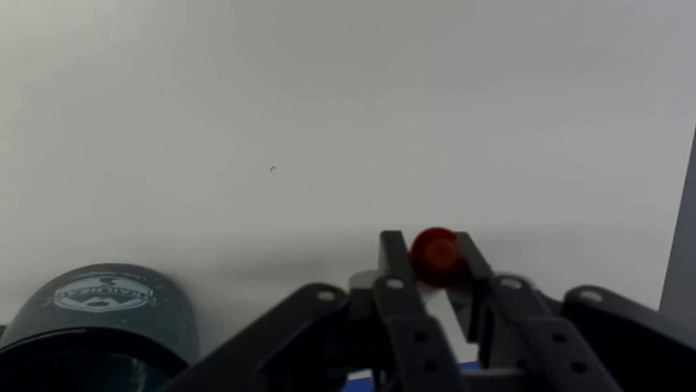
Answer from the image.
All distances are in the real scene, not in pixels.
d(point column 160, row 229, point column 546, row 253): 27.5 centimetres.
point column 19, row 59 distance to camera: 23.1 centimetres.
sensor-to-point column 160, row 229 distance: 26.8 centimetres.
camera-to-point column 65, row 297 distance: 21.2 centimetres.
point column 546, row 253 camera depth: 36.5 centimetres.
farthest of point column 115, row 285 and point column 155, row 225: Point column 155, row 225.
point column 189, row 349 distance to camera: 21.4 centimetres.
straight-line distance point column 189, row 349 to point column 65, row 297: 6.1 centimetres.
